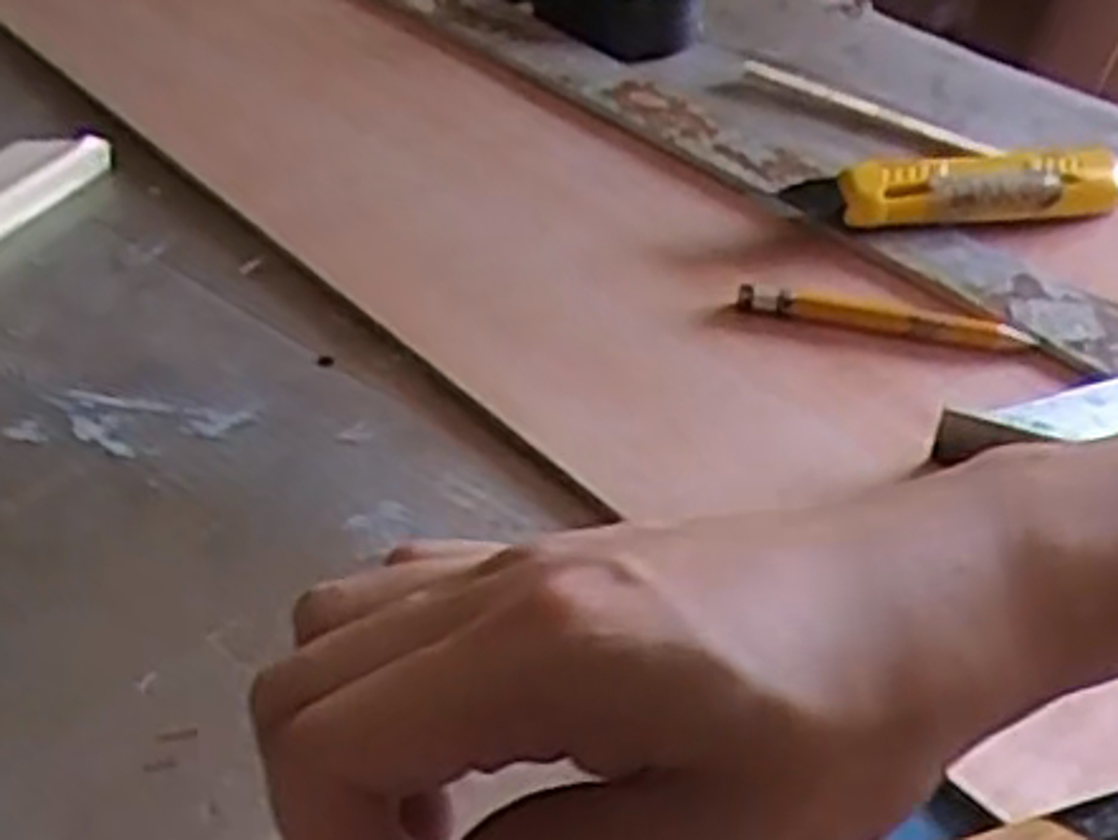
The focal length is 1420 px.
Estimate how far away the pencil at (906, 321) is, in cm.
48.6
